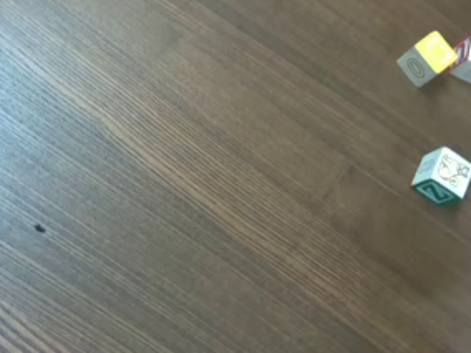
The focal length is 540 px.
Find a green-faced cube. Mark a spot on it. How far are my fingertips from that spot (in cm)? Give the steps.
Where the fingertips would meet: pixel (248, 316), depth ≈ 9.5 cm
Green-faced cube: pixel (446, 171), depth ≈ 40.4 cm
Forward = object depth − fingertip depth = 40.4 − 9.5 = 30.9 cm
Right of the fingertips ≈ 14.6 cm
Down from the fingertips ≈ 0.1 cm
Straight-line distance = √(forward² + right² + down²) = √(30.9² + 14.6² + 0.1²) = 34.2 cm
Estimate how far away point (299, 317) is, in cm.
36.6
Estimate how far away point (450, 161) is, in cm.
40.8
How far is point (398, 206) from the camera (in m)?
0.42
